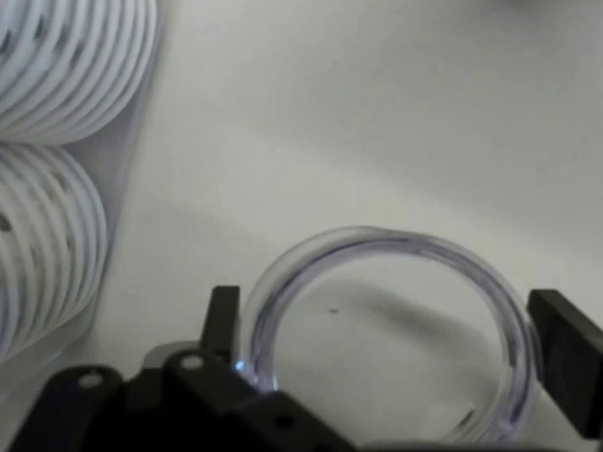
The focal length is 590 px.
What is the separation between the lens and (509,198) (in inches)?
8.09

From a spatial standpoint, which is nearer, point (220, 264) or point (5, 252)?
point (5, 252)

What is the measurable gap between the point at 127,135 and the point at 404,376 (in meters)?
0.139

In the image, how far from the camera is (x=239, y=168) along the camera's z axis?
223mm

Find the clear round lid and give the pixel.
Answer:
[383, 246]

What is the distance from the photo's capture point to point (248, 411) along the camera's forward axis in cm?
9.3

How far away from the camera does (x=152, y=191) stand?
0.764ft

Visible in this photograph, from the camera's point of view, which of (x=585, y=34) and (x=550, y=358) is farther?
(x=585, y=34)

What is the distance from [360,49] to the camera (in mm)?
203

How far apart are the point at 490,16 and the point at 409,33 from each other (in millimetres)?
25

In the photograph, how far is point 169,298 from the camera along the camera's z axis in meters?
0.245

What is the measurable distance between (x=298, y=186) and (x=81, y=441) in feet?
0.466

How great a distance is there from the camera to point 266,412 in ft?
0.305

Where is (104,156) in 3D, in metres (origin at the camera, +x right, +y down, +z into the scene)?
(-0.078, -0.028, 0.232)

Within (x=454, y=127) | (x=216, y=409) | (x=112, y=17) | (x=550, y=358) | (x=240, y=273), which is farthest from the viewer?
(x=240, y=273)

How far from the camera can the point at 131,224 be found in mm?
239

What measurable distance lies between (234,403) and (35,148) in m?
0.161

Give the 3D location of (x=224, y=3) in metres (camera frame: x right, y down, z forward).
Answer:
(-0.027, -0.078, 0.209)
